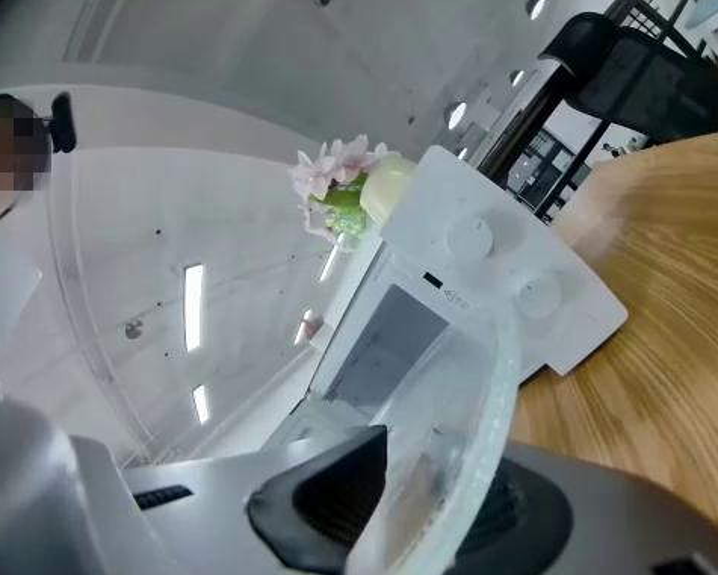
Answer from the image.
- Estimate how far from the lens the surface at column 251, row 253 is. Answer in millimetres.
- 3508 millimetres.
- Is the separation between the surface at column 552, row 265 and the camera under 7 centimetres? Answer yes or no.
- no
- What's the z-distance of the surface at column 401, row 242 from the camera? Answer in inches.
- Depth: 7.9 inches.
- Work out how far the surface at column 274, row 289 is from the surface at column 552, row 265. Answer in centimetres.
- Around 459.3 centimetres, point to point.
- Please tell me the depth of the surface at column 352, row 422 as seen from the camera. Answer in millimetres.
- The surface at column 352, row 422 sits about 378 millimetres away.
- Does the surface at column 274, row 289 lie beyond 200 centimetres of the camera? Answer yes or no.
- yes
